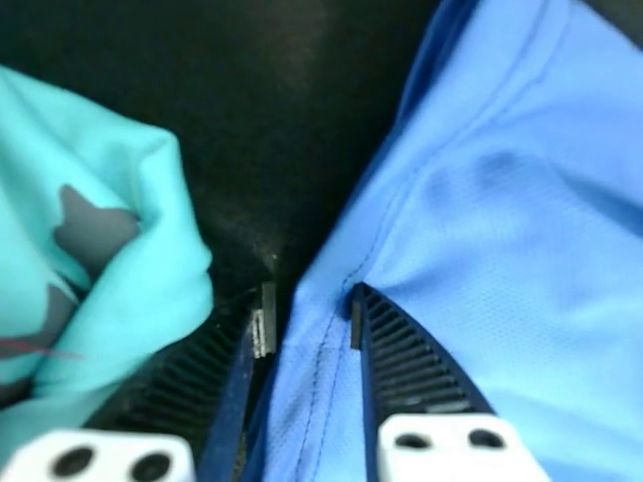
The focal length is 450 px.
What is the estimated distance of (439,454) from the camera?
7.4 centimetres

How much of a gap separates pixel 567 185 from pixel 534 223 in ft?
0.05

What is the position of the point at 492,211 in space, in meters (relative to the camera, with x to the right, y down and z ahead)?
(0.052, -0.009, 0.139)

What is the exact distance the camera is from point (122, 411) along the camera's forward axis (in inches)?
3.19

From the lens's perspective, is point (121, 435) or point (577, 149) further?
point (577, 149)

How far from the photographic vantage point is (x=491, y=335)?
0.14 meters

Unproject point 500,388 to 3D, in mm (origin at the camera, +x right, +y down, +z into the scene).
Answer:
(58, 48, 147)

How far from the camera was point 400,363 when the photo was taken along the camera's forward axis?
97 millimetres

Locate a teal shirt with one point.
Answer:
(90, 260)

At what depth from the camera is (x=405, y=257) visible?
13.8 cm

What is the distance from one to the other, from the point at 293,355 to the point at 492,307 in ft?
0.21

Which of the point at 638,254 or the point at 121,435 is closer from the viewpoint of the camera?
the point at 121,435

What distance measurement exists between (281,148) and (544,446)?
131 millimetres

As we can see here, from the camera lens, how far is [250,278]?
0.15 m

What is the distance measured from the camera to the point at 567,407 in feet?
0.50

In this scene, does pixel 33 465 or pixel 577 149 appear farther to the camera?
pixel 577 149

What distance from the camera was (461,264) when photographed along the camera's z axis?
140 mm
